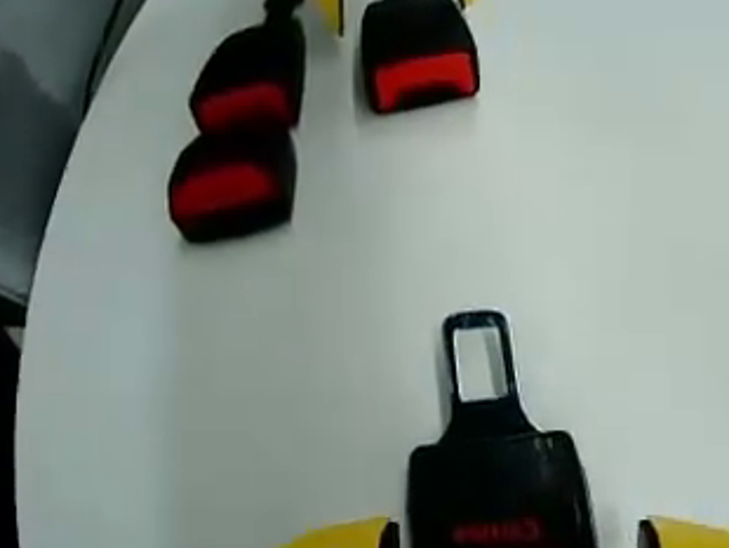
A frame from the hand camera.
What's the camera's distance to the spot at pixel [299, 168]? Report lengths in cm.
22.3 centimetres.

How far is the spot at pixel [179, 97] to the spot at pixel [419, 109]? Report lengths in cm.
15.3 centimetres.

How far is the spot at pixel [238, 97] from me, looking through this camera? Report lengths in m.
0.213 metres.

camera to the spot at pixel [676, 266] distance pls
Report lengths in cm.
16.0 centimetres.

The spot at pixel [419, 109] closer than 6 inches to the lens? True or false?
False.

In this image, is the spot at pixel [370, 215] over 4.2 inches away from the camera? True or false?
True.

